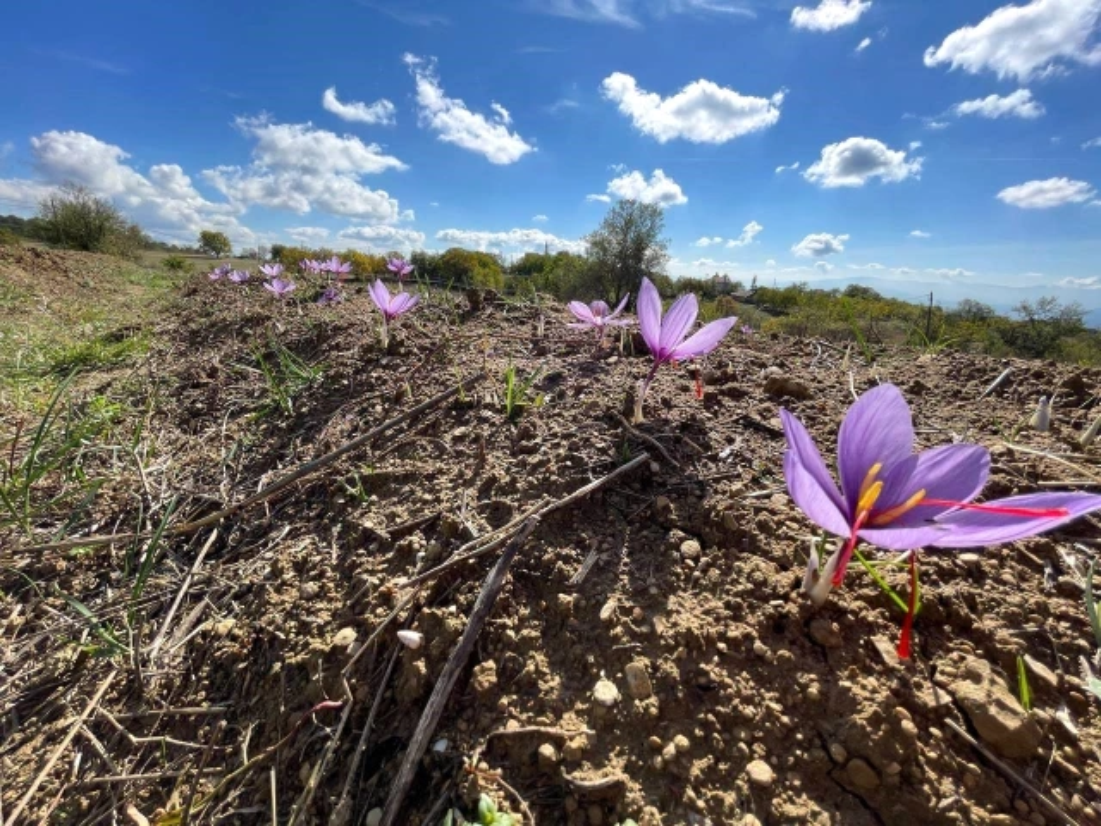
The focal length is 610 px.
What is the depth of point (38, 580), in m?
0.312
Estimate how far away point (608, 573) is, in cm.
23.5
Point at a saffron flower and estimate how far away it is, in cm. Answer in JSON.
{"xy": [673, 332], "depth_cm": 30.0}
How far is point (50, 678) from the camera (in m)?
0.262
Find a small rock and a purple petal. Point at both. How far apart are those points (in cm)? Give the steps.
Small rock: at (995, 711), depth ≈ 17.1 cm
Purple petal: at (811, 479), depth ≈ 17.2 cm
Gap in the image plane ≈ 8.3 cm
Depth gap = 17.2 − 17.1 = 0.1 cm
Total distance = √(gap in the image plane² + depth gap²) = √(8.3² + 0.1²) = 8.3 cm
